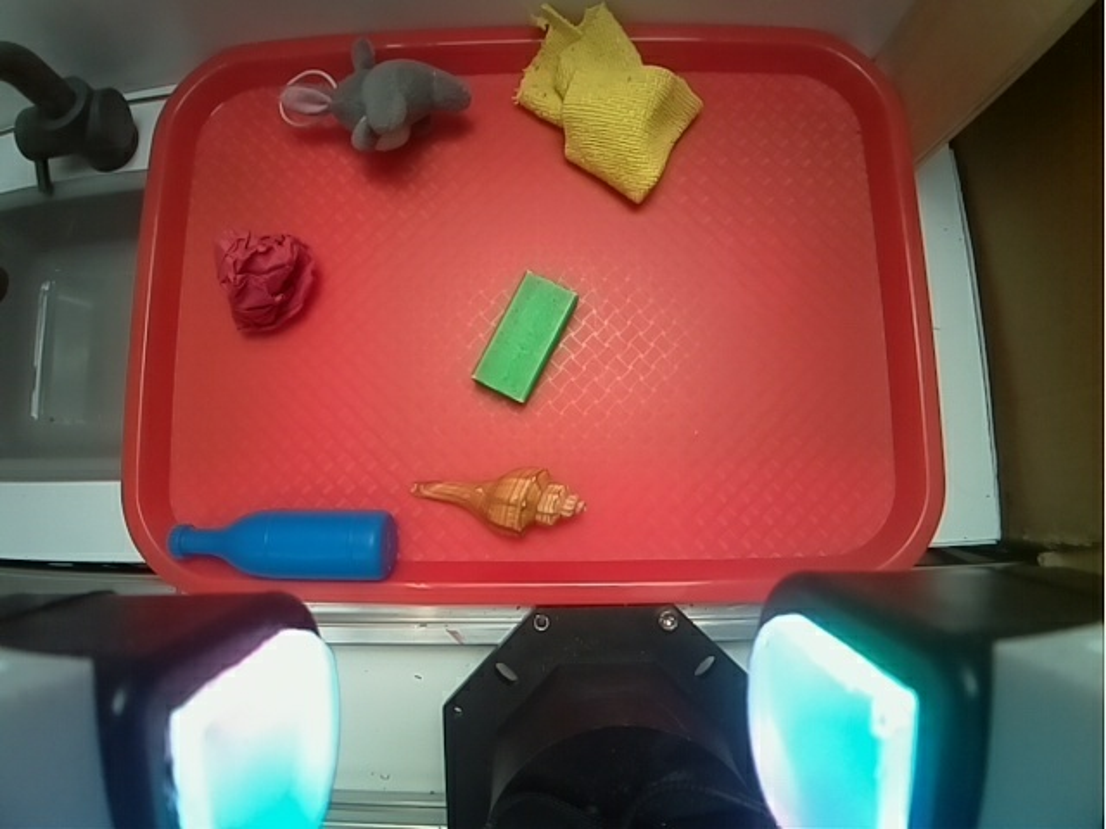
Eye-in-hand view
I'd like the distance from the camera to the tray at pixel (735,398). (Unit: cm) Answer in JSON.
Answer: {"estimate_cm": 29.0}
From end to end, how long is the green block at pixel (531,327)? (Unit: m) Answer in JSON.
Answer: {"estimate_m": 0.060}
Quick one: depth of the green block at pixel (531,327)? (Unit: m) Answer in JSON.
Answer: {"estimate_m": 0.281}
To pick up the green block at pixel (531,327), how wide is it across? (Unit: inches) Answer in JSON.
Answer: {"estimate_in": 1.2}
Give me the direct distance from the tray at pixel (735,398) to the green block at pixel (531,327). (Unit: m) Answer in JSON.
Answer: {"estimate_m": 0.110}
